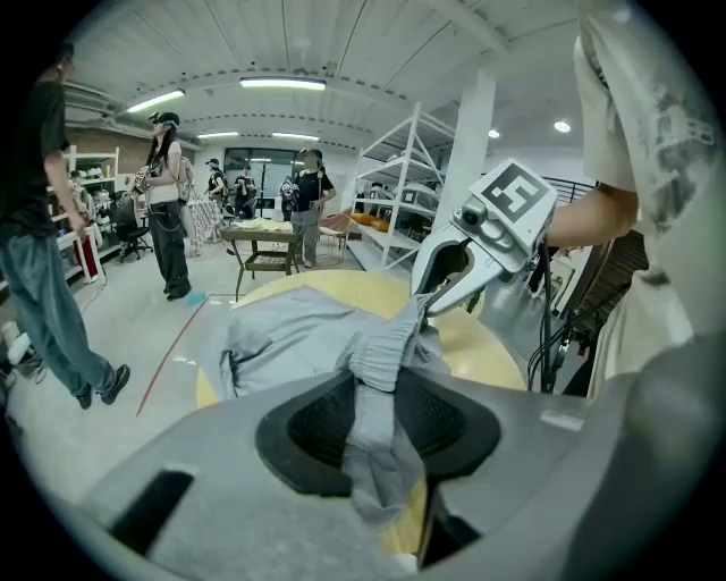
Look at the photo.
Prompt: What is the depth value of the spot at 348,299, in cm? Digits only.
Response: 40.4

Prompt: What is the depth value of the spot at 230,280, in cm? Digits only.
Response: 161.5

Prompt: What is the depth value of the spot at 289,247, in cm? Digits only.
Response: 126.0

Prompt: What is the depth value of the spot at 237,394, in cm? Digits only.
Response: 15.2

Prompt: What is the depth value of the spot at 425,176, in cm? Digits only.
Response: 178.6

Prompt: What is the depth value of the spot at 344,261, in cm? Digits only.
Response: 280.6

